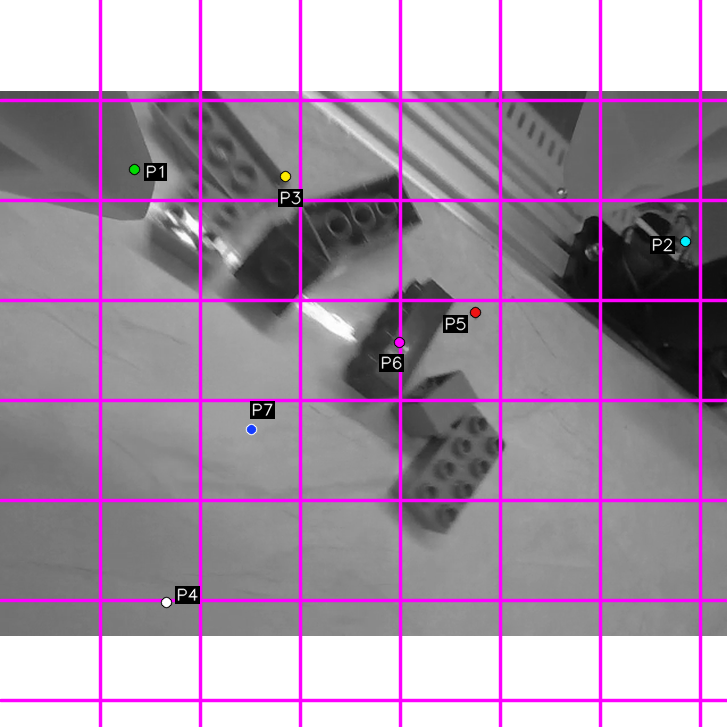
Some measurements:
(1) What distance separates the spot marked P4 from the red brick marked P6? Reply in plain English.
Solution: The distance of the spot marked P4 from the red brick marked P6 is about 151 mm.
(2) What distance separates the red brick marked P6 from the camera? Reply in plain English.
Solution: The image puts the red brick marked P6 at a depth of 217 mm.
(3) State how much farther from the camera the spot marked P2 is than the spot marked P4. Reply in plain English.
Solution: From the camera, the spot marked P2 is more distant than the spot marked P4 by 154 mm.
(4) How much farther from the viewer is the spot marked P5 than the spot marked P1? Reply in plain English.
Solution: The depth gap between the spot marked P1 and the farther spot marked P5 is 196 mm.
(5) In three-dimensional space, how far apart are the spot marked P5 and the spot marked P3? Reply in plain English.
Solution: Measured in 3D, the distance from the spot marked P5 to the spot marked P3 is 138 mm.
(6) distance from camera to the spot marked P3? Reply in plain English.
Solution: In camera coordinates, the spot marked P3 has a depth of 239 mm.
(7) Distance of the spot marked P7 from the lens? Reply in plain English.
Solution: The spot marked P7 appears at a camera distance of 210 mm.
